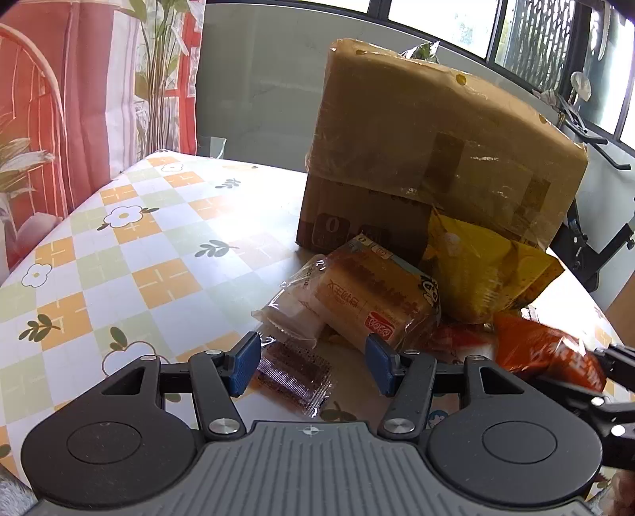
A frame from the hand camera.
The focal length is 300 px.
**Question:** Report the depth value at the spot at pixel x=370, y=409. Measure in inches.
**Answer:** 7.8 inches

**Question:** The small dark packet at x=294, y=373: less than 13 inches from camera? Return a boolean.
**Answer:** True

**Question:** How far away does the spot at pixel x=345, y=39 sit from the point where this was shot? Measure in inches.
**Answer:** 8.0 inches

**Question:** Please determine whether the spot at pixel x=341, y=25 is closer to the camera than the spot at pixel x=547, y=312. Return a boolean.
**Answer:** False

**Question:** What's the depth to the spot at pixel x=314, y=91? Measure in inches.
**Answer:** 50.2 inches

